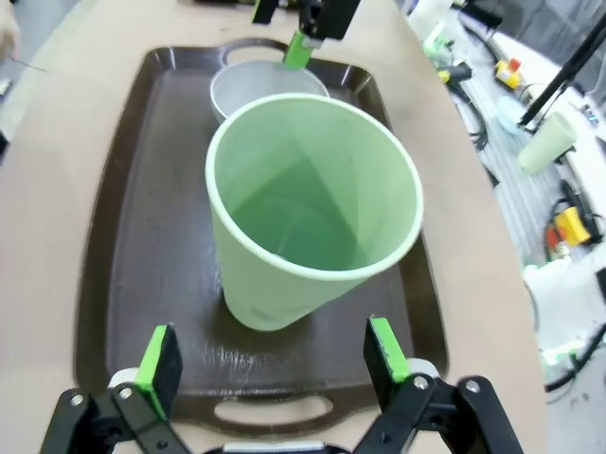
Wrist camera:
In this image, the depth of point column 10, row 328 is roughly 20.3 cm.
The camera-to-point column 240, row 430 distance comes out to 19.1 cm.
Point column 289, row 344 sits 25.6 cm from the camera.
